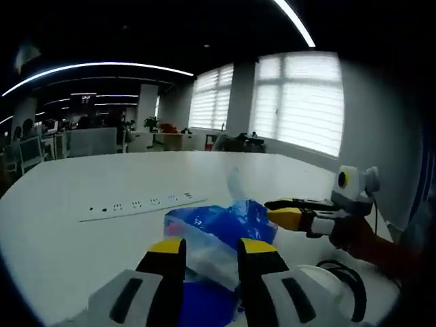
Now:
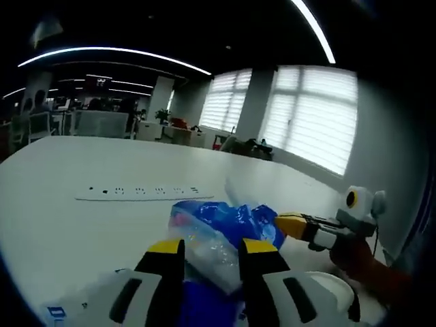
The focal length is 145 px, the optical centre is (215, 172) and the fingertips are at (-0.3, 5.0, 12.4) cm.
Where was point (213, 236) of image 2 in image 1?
[207, 240]
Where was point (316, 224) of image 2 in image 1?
[311, 212]
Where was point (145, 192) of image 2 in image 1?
[141, 205]
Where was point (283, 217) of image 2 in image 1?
[275, 211]
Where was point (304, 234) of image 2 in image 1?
[301, 225]
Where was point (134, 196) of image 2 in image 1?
[131, 210]
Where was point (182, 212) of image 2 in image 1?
[175, 221]
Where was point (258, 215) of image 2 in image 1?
[251, 213]
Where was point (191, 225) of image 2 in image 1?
[184, 232]
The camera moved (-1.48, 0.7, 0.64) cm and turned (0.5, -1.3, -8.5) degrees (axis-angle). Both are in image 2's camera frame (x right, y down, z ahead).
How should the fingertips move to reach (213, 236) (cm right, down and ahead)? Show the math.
Same point in image 1: (207, 240)
Lens distortion: too large to triangulate
Depth ≈ 12.4 cm
Right of the camera ≈ -0.2 cm
Down from the camera ≈ 5.9 cm
Offset = (right, down, depth) - fingertips = (-0.2, 5.9, 12.4) - (-0.3, 5.0, 12.4) = (0.1, 0.9, 0.0) cm
Between the fingers? yes
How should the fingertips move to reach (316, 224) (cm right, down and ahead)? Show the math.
Same point in image 1: (311, 212)
Lens distortion: too large to triangulate
Depth ≈ 15.1 cm
Right of the camera ≈ 13.8 cm
Down from the camera ≈ 7.1 cm
Offset = (right, down, depth) - fingertips = (13.8, 7.1, 15.1) - (-0.3, 5.0, 12.4) = (14.1, 2.1, 2.7) cm
Between the fingers? no
